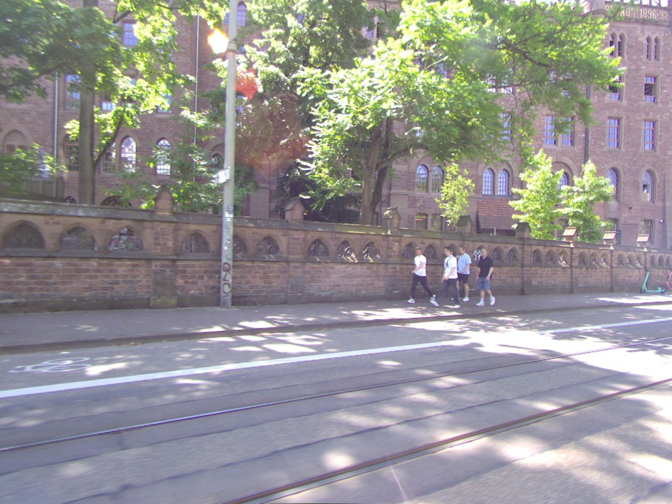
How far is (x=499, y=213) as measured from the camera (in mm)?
31588

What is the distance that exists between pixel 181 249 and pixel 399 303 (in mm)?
6216

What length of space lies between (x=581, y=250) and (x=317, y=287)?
47.0 feet

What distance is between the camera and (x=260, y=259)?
1097 cm

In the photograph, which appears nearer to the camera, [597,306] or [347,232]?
[347,232]

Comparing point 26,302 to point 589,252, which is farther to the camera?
point 589,252

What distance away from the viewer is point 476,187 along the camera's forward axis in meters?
31.8

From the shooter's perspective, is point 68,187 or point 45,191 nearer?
point 45,191

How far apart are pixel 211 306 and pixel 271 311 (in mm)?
1479

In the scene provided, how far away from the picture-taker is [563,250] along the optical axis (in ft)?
62.0

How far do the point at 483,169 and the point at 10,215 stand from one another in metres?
30.5

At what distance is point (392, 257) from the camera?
1337cm

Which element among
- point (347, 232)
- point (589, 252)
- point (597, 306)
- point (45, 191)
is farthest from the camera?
point (589, 252)

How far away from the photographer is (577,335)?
8.53 meters

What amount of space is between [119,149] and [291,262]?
68.4ft

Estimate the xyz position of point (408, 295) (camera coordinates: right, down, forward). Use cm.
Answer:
(227, 132, 1323)

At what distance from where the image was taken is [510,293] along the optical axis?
16.3m

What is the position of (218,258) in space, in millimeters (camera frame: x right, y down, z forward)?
(-2985, 145, 10347)

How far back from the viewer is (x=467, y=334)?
27.4 feet

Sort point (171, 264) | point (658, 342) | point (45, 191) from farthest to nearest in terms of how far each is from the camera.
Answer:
point (45, 191)
point (171, 264)
point (658, 342)

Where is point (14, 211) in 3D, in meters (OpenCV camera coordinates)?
(-6.53, -0.80, 8.10)

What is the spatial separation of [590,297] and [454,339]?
11.5m

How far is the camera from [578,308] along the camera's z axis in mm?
13790
